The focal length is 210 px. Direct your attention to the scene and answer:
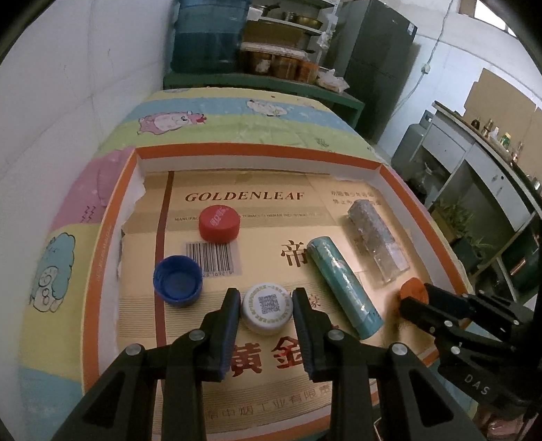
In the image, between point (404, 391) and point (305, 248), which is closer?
point (404, 391)

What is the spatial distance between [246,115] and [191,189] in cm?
23.2

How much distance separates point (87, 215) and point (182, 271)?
0.123 metres

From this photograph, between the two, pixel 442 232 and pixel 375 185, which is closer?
pixel 375 185

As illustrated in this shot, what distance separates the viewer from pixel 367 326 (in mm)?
119

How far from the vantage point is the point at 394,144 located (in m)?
1.849

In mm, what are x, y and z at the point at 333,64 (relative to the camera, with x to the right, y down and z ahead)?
(568, -1437, 1512)

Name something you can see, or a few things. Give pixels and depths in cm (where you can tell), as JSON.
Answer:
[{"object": "orange cap", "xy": [411, 288], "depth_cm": 14.5}, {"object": "teal patterned case", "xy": [345, 284], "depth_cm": 13.7}, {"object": "clear glittery tube", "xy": [378, 239]}, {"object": "shallow orange-rimmed box", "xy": [256, 149], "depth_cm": 21.1}, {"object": "blue cap", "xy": [178, 281], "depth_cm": 11.8}, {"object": "water jug", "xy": [209, 33]}]

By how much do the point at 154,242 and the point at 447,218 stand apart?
4.434 feet

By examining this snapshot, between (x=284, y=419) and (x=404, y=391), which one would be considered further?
(x=284, y=419)

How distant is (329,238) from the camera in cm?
16.1

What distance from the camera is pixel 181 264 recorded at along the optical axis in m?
0.120

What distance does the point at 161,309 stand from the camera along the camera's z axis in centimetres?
10.9

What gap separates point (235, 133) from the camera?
11.50 inches

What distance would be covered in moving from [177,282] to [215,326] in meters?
0.053

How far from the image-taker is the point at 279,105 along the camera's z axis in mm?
449

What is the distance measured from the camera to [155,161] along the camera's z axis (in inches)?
7.32

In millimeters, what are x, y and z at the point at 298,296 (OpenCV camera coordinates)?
(14, 39, 104)
